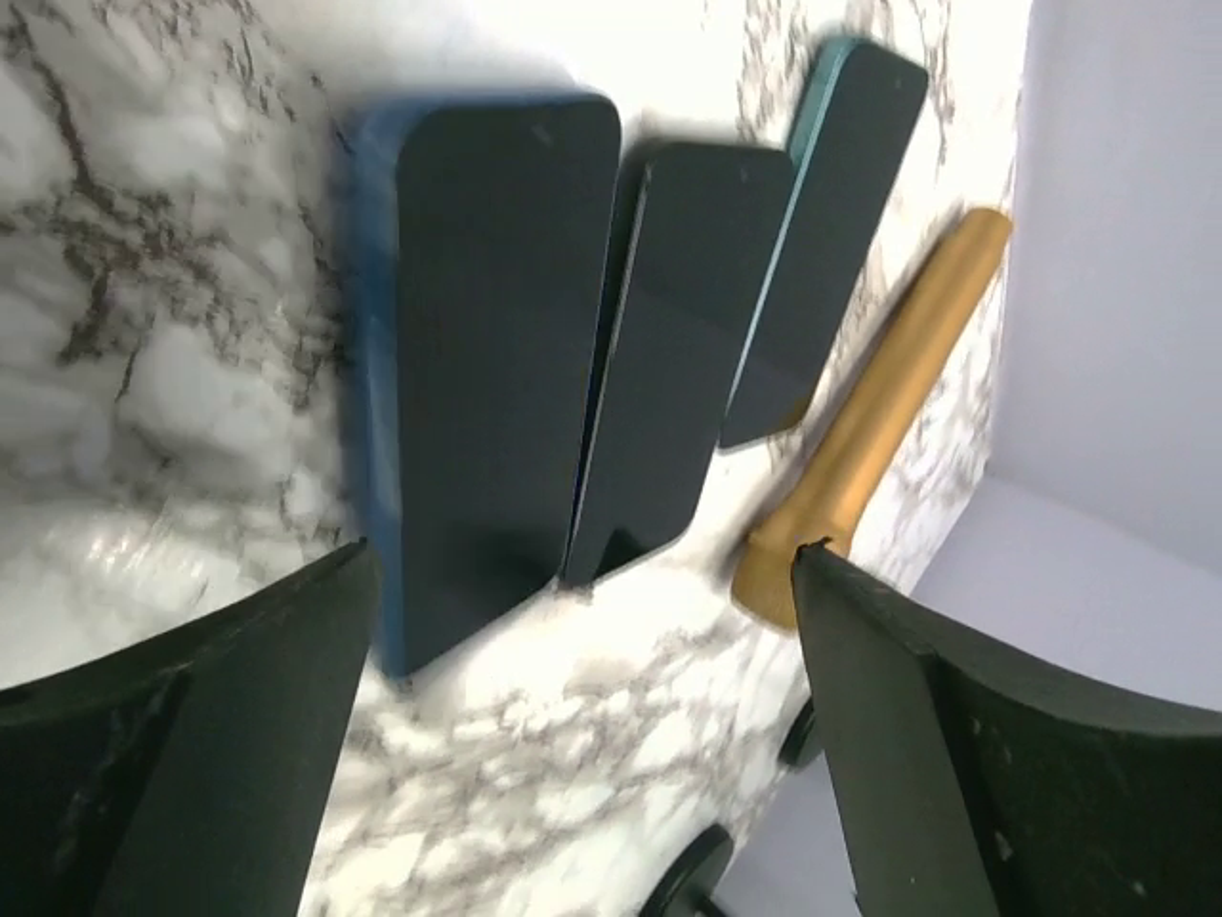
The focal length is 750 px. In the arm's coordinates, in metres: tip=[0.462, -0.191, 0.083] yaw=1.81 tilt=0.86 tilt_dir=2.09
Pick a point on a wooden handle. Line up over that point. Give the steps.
Wooden handle: at (825, 505)
Where the gripper would land: (429, 458)
Error right in the picture ≈ 0.183 m
Error up in the picture ≈ -0.120 m
Picture right, in the arm's axes = (cos(yaw), sin(yaw)) = (cos(1.81), sin(1.81)) = (-0.237, 0.972)
Picture up, in the arm's axes = (-sin(yaw), cos(yaw)) = (-0.972, -0.237)
Move = error right × picture right + error up × picture up = 0.183 × (-0.237, 0.972) + (-0.120) × (-0.972, -0.237) = (0.073, 0.206) m
Goal = tip + move = (0.462, -0.191) + (0.073, 0.206) = (0.535, 0.015) m
Length of the move = √(0.073² + 0.206²) = 0.219 m
Lined up before the move (within 0.02 m)? 0.219 ≥ 0.02, so no
